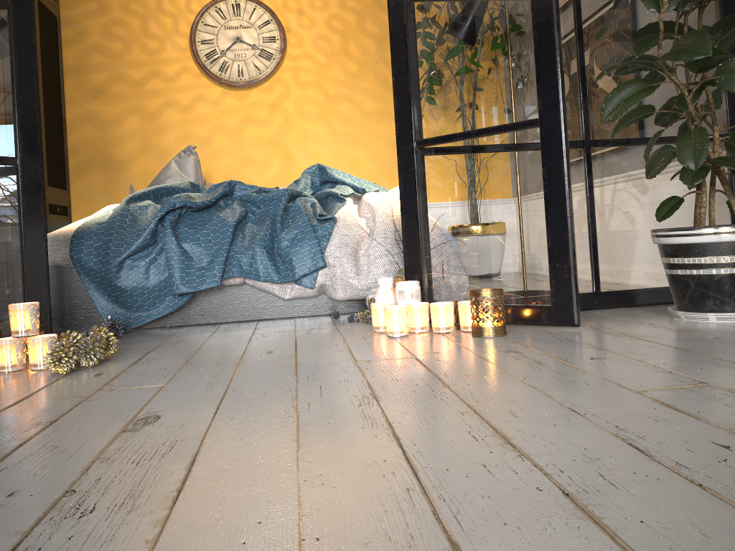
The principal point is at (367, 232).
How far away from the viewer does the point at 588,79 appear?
2449 mm

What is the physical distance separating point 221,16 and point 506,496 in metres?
4.74

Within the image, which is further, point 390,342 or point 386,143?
point 386,143

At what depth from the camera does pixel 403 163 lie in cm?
235

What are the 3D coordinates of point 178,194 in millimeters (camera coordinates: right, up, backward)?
(-930, 187, -3123)

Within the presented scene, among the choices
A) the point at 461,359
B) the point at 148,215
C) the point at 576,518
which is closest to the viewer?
the point at 576,518

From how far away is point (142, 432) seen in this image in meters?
1.13

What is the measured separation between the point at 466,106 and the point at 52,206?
3.34 metres

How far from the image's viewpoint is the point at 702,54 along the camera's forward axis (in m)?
1.66

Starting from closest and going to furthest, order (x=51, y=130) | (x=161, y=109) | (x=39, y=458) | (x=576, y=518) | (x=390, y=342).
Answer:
(x=576, y=518)
(x=39, y=458)
(x=390, y=342)
(x=51, y=130)
(x=161, y=109)

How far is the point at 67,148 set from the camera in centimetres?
473

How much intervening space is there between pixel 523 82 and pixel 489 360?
957 millimetres

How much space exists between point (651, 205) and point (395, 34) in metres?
1.19

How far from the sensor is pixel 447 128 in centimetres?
224

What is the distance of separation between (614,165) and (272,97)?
3.12m

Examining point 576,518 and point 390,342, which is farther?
point 390,342

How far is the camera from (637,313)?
2.25 metres

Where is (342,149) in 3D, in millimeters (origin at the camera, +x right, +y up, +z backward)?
(-195, 651, -5005)

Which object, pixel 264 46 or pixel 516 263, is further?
pixel 264 46

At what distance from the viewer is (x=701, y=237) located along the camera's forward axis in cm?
193

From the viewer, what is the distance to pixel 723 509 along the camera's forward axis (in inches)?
27.0

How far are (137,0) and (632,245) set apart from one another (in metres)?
4.10

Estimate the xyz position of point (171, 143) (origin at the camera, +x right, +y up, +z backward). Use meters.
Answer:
(-1.49, 0.68, -4.85)
